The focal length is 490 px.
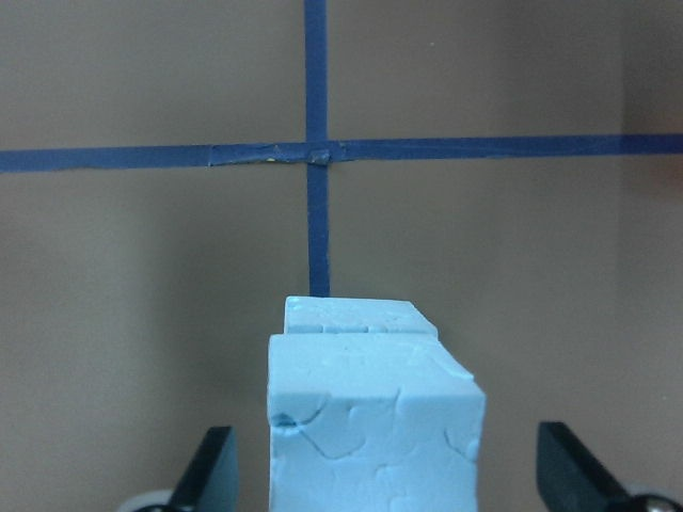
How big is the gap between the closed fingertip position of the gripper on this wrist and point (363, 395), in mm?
37

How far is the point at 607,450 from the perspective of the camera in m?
0.264

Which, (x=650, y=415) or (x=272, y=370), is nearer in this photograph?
(x=272, y=370)

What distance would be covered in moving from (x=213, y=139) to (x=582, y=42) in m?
0.182

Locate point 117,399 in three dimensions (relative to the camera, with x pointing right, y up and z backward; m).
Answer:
(-0.111, -0.069, -0.243)

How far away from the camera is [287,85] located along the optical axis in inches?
9.08

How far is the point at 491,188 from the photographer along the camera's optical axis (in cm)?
24.2

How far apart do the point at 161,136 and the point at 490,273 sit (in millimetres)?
171

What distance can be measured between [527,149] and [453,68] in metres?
0.053

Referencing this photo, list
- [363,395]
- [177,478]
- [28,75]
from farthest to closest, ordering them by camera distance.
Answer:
[177,478]
[28,75]
[363,395]

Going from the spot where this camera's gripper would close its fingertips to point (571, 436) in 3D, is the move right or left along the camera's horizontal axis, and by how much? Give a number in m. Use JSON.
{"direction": "right", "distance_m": 0.049}

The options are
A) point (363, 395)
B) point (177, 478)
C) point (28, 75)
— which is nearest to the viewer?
point (363, 395)

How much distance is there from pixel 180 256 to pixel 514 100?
0.177 m

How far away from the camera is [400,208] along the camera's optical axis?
0.790 ft

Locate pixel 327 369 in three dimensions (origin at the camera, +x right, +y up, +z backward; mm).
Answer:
(-5, -33, -148)

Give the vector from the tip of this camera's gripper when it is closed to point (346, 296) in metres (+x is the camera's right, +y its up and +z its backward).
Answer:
(-0.011, 0.039, -0.084)

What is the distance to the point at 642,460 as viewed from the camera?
26.6cm

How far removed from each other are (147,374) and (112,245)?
2.56 inches

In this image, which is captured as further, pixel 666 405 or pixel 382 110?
pixel 666 405

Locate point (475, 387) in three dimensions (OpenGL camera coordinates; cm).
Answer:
(3.7, -3.7, -14.1)

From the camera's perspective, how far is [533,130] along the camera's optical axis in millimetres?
240

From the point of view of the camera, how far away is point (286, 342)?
171 mm

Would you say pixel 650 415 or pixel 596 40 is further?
pixel 650 415

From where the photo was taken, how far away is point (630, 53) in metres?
0.239

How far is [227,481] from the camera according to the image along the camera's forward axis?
0.449ft

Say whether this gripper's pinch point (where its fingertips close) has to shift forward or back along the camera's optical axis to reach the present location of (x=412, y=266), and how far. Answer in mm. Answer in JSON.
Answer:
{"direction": "forward", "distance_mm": 84}

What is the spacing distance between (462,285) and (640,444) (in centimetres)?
13.3
